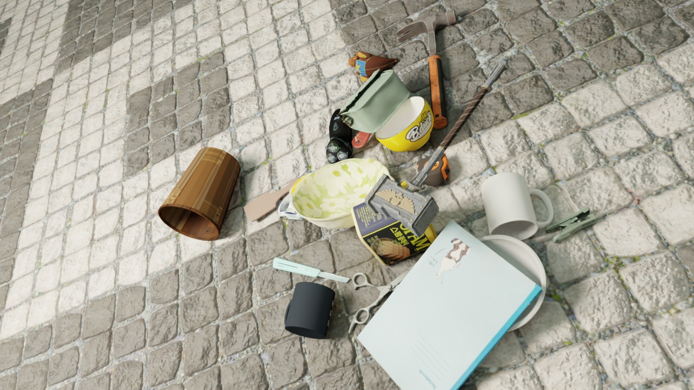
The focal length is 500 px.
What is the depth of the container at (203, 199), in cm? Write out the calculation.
Edges: (214, 147), (184, 235)
Actual size across the view ≈ 19.9 cm
Size in pixels = √((214 - 184)² + (235 - 147)²) = 93 px
Depth = focal length · actual size / size in pixels = 500 · 19.9 / 93 = 107.0 cm
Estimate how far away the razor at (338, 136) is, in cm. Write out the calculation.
Edges: (338, 109), (338, 161)
Actual size across the view ≈ 11.0 cm
Size in pixels = 161 - 109 = 52 px
Depth = focal length · actual size / size in pixels = 500 · 11.0 / 52 = 105.8 cm
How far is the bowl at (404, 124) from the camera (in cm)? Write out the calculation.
Edges: (427, 102), (386, 147)
Actual size across the view ≈ 11.9 cm
Size in pixels = √((427 - 386)² + (147 - 102)²) = 61 px
Depth = focal length · actual size / size in pixels = 500 · 11.9 / 61 = 97.5 cm
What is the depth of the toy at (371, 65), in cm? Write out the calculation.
Edges: (359, 78), (397, 58)
Actual size across the view ≈ 9.8 cm
Size in pixels = √((397 - 359)² + (78 - 58)²) = 43 px
Depth = focal length · actual size / size in pixels = 500 · 9.8 / 43 = 114.0 cm
